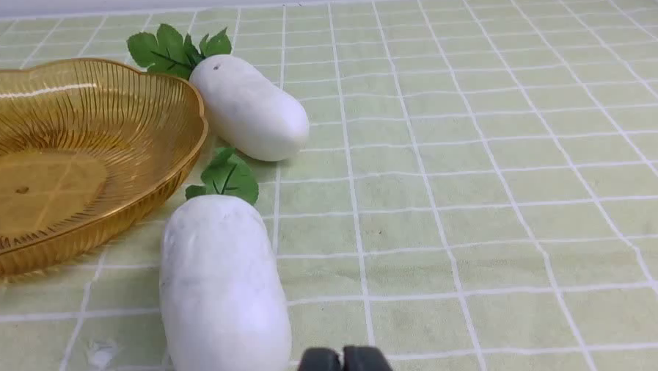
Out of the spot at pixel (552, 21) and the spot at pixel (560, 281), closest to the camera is the spot at pixel (560, 281).
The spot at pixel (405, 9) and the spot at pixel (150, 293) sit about 19.0in from each other.
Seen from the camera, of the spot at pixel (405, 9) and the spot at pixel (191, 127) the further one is the spot at pixel (405, 9).
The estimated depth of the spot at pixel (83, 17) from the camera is 29.4in.
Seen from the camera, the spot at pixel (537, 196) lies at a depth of 16.4in.
